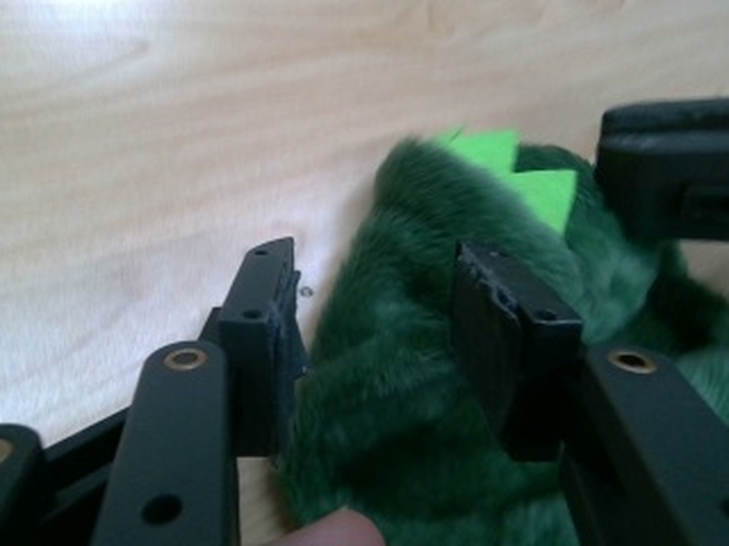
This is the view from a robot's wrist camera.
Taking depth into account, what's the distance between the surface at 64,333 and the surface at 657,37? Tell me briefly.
Estimated: 10.8 inches.

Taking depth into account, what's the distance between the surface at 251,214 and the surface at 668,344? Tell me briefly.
Estimated: 4.8 inches.

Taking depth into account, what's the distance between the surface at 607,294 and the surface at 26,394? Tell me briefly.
Estimated: 4.8 inches.

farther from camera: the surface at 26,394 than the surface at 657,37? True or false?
false

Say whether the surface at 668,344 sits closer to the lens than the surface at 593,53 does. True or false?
true

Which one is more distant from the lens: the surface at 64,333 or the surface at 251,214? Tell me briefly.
the surface at 251,214

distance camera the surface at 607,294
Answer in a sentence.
Its depth is about 4.5 inches.

